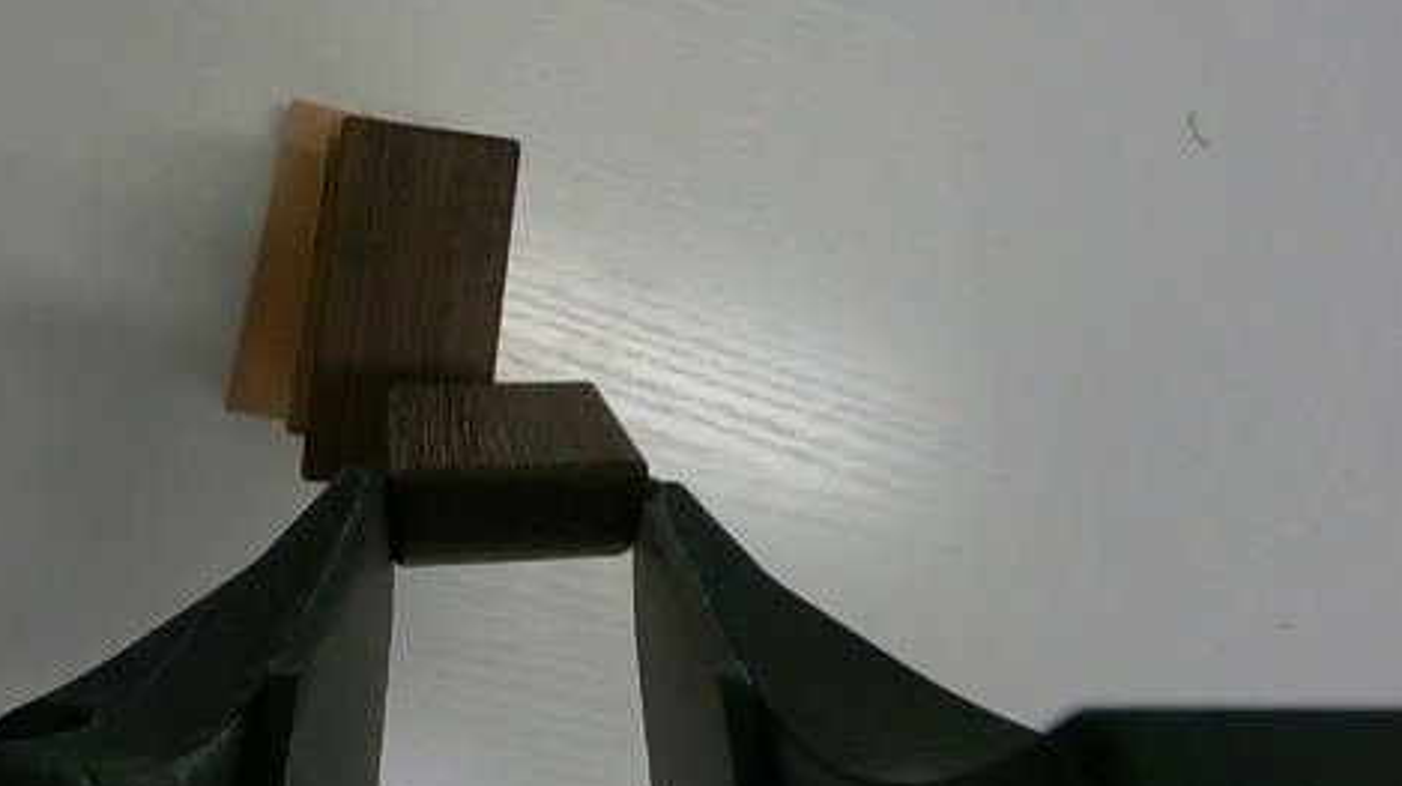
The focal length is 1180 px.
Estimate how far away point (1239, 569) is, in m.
0.33
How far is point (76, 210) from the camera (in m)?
0.28
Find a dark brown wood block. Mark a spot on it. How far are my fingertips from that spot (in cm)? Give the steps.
Where the fingertips would meet: pixel (508, 511), depth ≈ 14.9 cm
Dark brown wood block: pixel (503, 473), depth ≈ 13.6 cm
Ahead = object depth - fingertip depth = 13.6 - 14.9 = -1.3 cm
Right of the fingertips ≈ 0.0 cm
Down from the fingertips ≈ -0.6 cm
Distance = √(ahead² + right² + down²) = √((-1.3)² + 0.0² + (-0.6)²) = 1.4 cm
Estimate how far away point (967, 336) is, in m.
0.32
